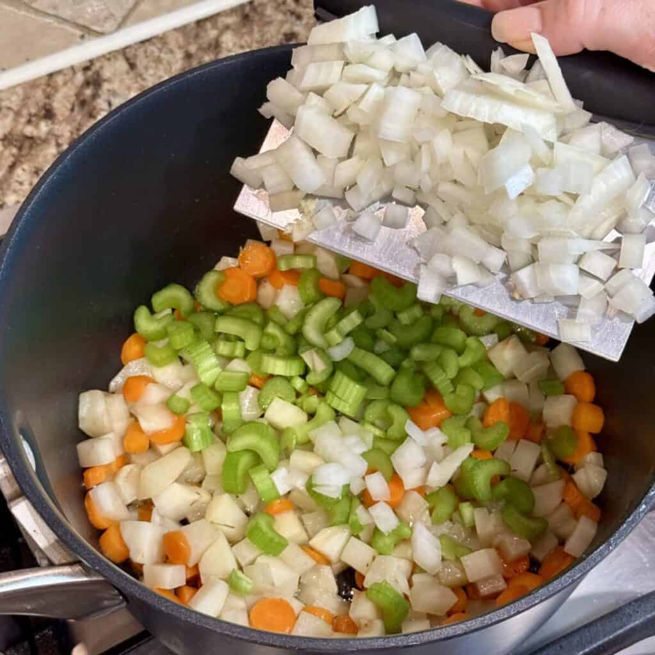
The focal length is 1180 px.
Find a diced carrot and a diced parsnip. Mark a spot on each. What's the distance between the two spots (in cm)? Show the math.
Diced carrot: at (430, 410), depth ≈ 48.7 cm
Diced parsnip: at (162, 472), depth ≈ 47.0 cm
Gap in the image plane ≈ 11.1 cm
Depth gap = 48.7 - 47.0 = 1.7 cm
Straight-line distance = sqrt(gap in the image plane^2 + depth gap^2) = sqrt(11.1^2 + 1.7^2) = 11.2 cm
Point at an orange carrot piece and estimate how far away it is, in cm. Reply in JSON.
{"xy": [272, 616], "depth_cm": 43.5}
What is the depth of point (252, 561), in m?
0.451
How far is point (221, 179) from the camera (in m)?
0.501
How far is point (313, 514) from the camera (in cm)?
46.8
